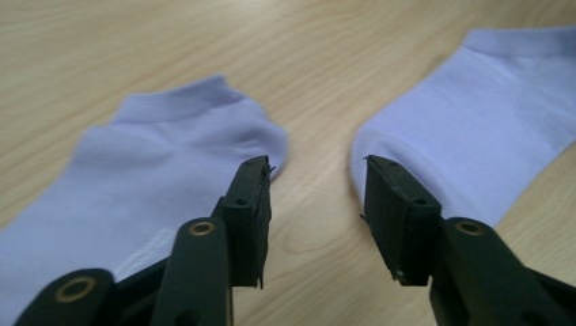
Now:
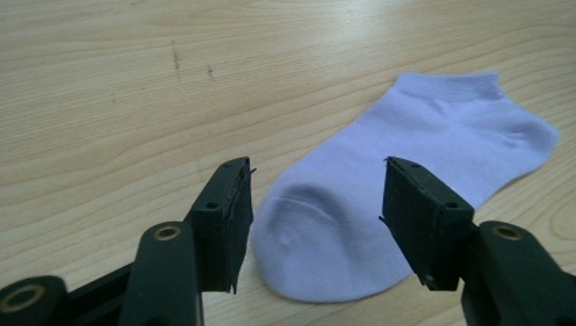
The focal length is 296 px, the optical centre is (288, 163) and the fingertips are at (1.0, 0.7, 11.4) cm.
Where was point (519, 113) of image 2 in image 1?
[246, 118]
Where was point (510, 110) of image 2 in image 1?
[240, 116]
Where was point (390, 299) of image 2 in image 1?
out of view
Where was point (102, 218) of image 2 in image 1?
out of view
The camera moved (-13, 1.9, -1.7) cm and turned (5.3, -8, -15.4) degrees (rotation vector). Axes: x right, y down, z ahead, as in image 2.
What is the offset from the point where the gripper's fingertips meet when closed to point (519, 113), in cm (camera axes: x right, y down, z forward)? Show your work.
In image 1: (246, 118)
Lens distortion: small
Without the rotation = (246, 118) rotated by (-5.3, 8, 15.4) degrees = (297, 142)
Disparity in x = 297 - 519 = -222 px
Pixels from centre = 297 - 288 = 9 px
Depth = (focal length * move right - pixels from centre * move ahead) / disparity = (296 * (-13) - 9 * (-1.7)) / (-222) = (-3848 - (-15.3)) / (-222) = -3832.7 / (-222) = 17.3 cm
Right of the camera ≈ 13.7 cm
Down from the camera ≈ -3.0 cm
From the fingertips = (right, down, depth) - fingertips = (13.7, -3.0, 17.3) - (1.0, 0.7, 11.4) = (12.7, -3.7, 5.9) cm
Between the fingers? no
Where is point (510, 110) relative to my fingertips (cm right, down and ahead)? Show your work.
In image 1: (240, 116)
Lens distortion: small
Without the rotation = (240, 116) rotated by (-5.3, 8, 15.4) degrees = (292, 138)
Disparity in x = 292 - 510 = -218 px
Pixels from centre = 292 - 288 = 4 px
Depth = (focal length * move right - pixels from centre * move ahead) / disparity = (296 * (-13) - 4 * (-1.7)) / (-218) = (-3848 - (-6.8)) / (-218) = -3841.2 / (-218) = 17.6 cm
Right of the camera ≈ 13.4 cm
Down from the camera ≈ -3.2 cm
From the fingertips = (right, down, depth) - fingertips = (13.4, -3.2, 17.6) - (1.0, 0.7, 11.4) = (12.4, -3.9, 6.2) cm
Between the fingers? no
